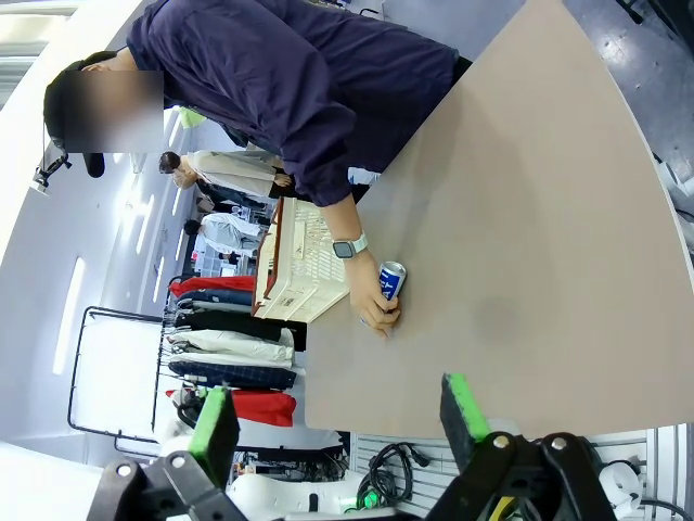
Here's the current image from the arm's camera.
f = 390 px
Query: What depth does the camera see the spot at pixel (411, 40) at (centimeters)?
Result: 69.6 centimeters
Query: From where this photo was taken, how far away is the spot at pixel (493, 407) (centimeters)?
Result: 46.5 centimeters
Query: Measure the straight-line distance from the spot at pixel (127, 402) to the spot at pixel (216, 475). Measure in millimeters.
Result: 2973 millimeters
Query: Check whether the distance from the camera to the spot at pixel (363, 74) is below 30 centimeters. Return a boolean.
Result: false
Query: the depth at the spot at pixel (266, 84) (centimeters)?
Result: 57.3 centimeters
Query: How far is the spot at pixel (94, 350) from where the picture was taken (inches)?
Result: 99.0 inches
